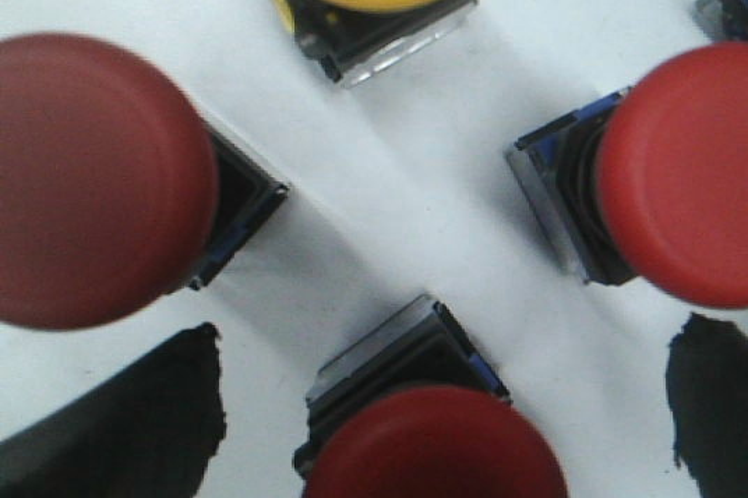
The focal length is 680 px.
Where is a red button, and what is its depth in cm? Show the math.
Pixel: (109, 163)
Edge pixels: (108, 45), (108, 320)
Size in pixels = 320 − 45 = 275 px
Physical size ≈ 3.5 cm
Depth = focal length × physical size / size in pixels = 680 × 3.5 / 275 = 8.7 cm
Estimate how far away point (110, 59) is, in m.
0.087
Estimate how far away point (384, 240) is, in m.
0.166
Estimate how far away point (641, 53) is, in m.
0.172
